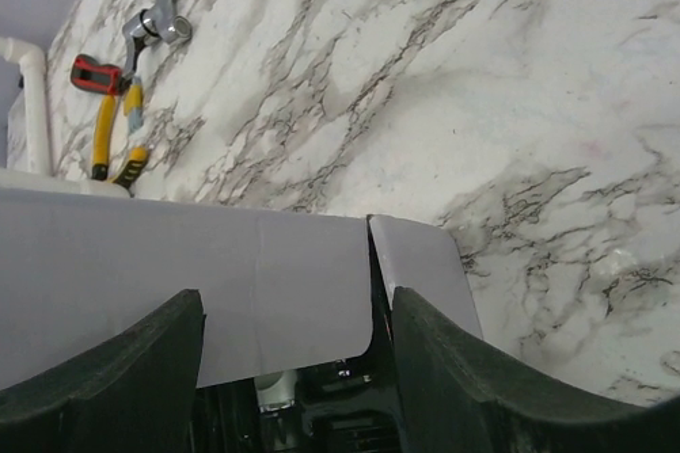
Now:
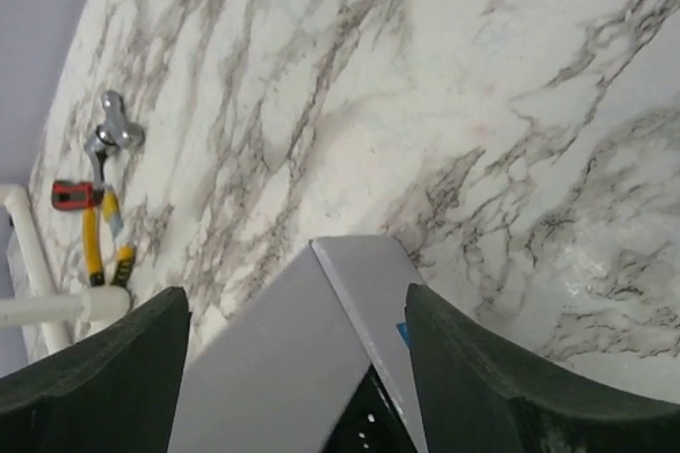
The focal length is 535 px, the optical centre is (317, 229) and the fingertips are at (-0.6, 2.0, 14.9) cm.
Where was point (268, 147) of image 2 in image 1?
[331, 90]
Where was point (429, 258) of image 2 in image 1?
[484, 268]
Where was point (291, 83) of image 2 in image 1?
[379, 28]
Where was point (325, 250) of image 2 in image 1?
[383, 230]
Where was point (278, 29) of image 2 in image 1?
out of view
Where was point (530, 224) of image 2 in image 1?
[617, 270]
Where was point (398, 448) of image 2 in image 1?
out of view
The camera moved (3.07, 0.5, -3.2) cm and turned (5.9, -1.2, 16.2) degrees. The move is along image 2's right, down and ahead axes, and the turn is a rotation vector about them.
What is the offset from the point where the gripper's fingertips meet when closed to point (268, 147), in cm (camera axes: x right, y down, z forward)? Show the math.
In image 1: (331, 90)
Lens distortion: small
Without the rotation = (331, 90) rotated by (-5.9, 1.2, -16.2) degrees = (311, 147)
Shift in x = 311 − 268 = 43 px
Pixels from centre = 311 − 317 = -6 px
Depth = (focal length × move right − pixels from centre × move ahead) / shift = (535 × 3.07 − (-6) × (-3.2)) / 43 = (1642.45 − 19.2) / 43 = 1623.25 / 43 = 37.8 cm
Right of the camera = (x − centre x) × depth / focal length = (268 − 317) × 37.8 / 535 = -3.5 cm
Down from the camera = (y − centre y) × depth / focal length = (147 − 229) × 37.8 / 535 = -5.8 cm
From the fingertips = (right, down, depth) − fingertips = (-3.5, -5.8, 37.8) − (-0.6, 2.0, 14.9) = (-2.9, -7.8, 22.9) cm
Would closing now pinch that exact spot? no
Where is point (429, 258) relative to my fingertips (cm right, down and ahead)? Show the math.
In image 1: (484, 268)
Lens distortion: small
Without the rotation = (484, 268) rotated by (-5.9, 1.2, -16.2) degrees = (510, 273)
Shift in x = 510 − 429 = 81 px
Pixels from centre = 510 − 317 = 193 px
Depth = (focal length × move right − pixels from centre × move ahead) / shift = (535 × 3.07 − 193 × (-3.2)) / 81 = (1642.45 − (-617.6)) / 81 = 2260.05 / 81 = 27.9 cm
Right of the camera = (x − centre x) × depth / focal length = (429 − 317) × 27.9 / 535 = 5.8 cm
Down from the camera = (y − centre y) × depth / focal length = (258 − 229) × 27.9 / 535 = 1.5 cm
From the fingertips = (right, down, depth) − fingertips = (5.8, 1.5, 27.9) − (-0.6, 2.0, 14.9) = (6.4, -0.5, 13.0) cm
Would closing now pinch that exact spot? no
